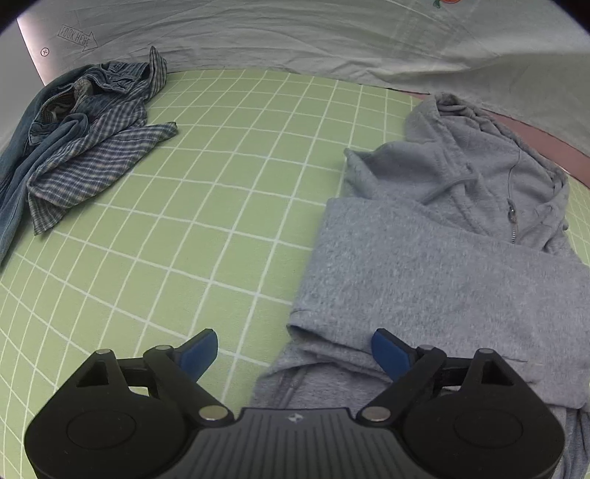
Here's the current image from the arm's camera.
the spot at (317, 345) depth value: 16cm
the spot at (344, 94) distance to camera: 32cm
which nearer the spot at (308, 42) or the spot at (193, 332): The spot at (193, 332)
the spot at (343, 258) depth (from camera): 18cm
farther from camera (the spot at (286, 400) vs the spot at (108, 321)): The spot at (108, 321)
3D distance between the spot at (343, 258) and the spot at (317, 345): 6cm
